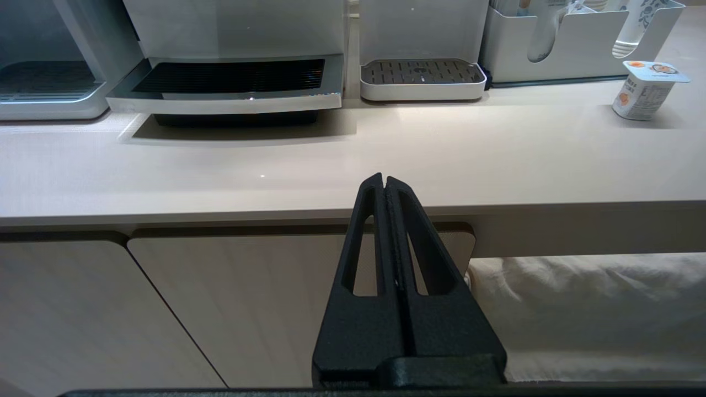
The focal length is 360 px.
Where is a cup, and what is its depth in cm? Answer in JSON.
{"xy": [645, 91], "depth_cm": 46.8}
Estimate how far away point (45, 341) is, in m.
0.56
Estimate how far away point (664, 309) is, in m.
0.71
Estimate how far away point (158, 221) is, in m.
0.39
